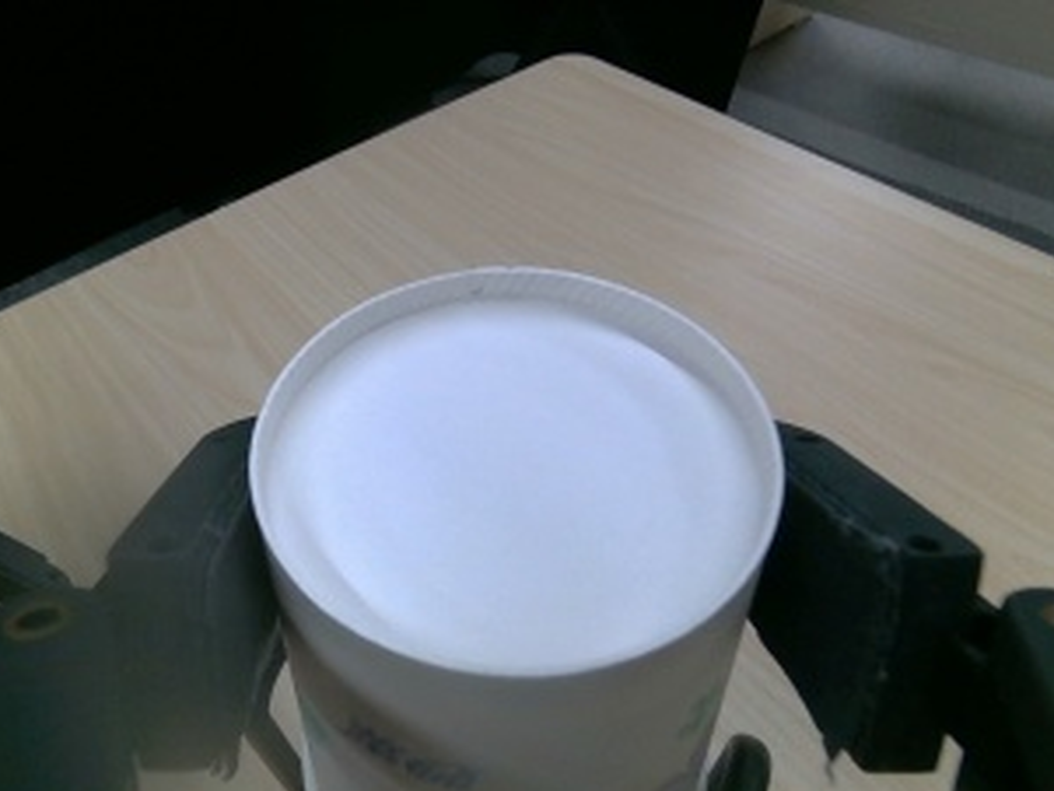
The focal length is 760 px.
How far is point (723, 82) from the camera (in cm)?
130.9
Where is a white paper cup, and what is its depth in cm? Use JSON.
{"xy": [516, 453], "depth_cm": 8.2}
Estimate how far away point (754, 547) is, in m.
0.072
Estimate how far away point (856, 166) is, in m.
1.549
